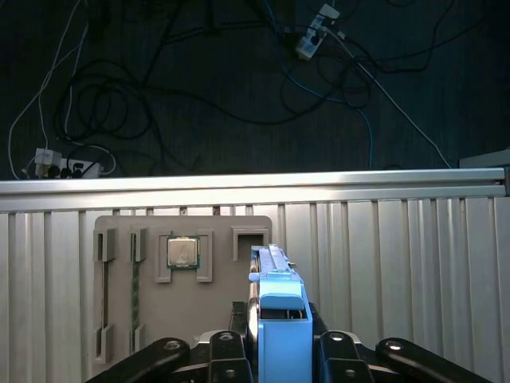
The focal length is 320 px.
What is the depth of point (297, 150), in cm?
120.4
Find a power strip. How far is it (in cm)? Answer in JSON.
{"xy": [308, 44], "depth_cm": 120.1}
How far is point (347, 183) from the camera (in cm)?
39.3
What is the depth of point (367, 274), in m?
0.390
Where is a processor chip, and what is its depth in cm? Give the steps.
Pixel: (183, 247)
Edge pixels: (182, 236), (182, 267)
Apparent size = 267 − 236 = 31 px
Real size ≈ 3.6 cm
Distance from the camera = focal length × real size ÷ apparent size = 320 × 3.6 ÷ 31 = 37.2 cm
